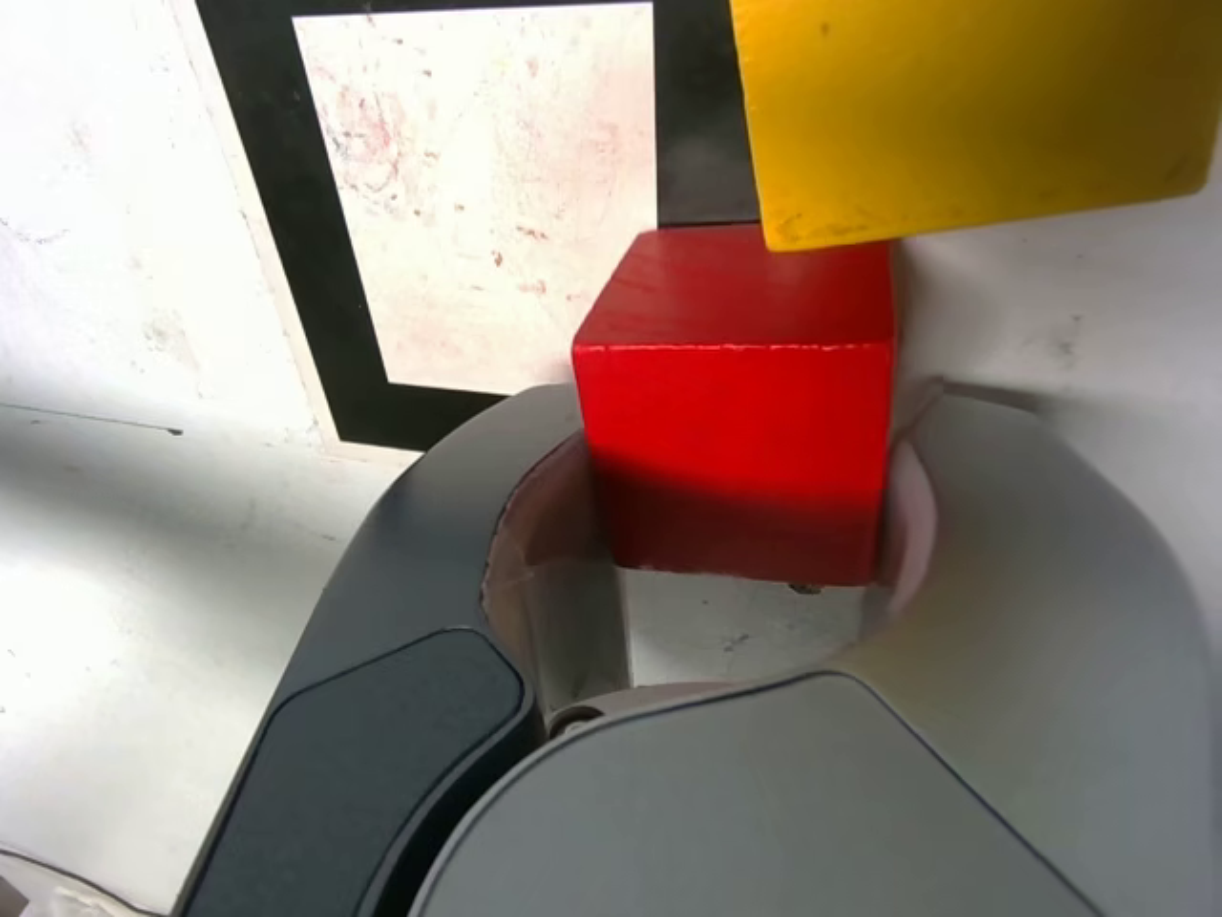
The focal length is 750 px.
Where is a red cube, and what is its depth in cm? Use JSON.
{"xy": [737, 411], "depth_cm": 9.5}
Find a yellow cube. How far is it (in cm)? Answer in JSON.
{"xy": [955, 106], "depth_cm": 7.1}
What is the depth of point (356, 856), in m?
0.058
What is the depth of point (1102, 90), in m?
0.067
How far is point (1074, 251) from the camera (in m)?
0.111
